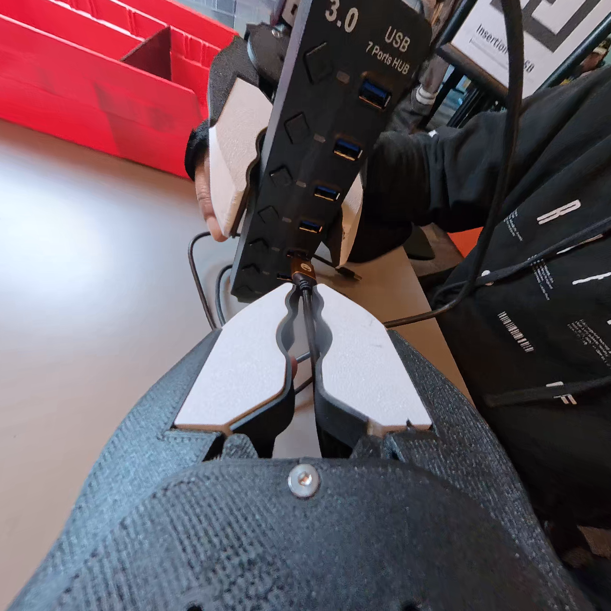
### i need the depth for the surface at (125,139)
28.4 cm.

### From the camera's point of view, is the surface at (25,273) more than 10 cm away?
Yes.

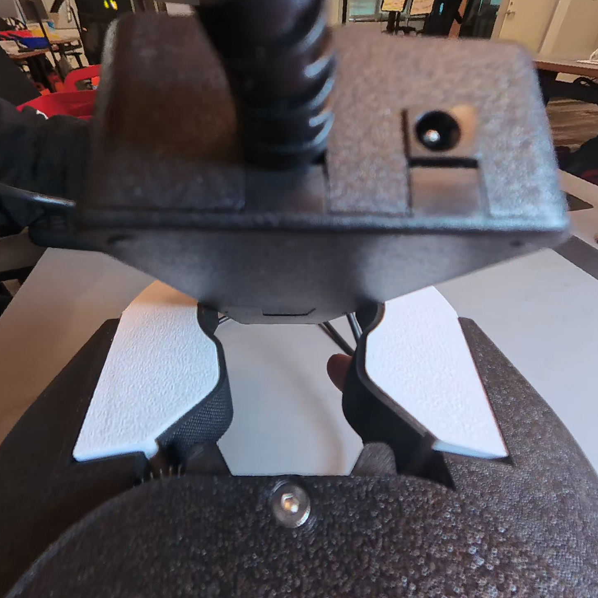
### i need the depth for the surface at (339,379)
14.4 cm.

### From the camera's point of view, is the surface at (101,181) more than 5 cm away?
No.

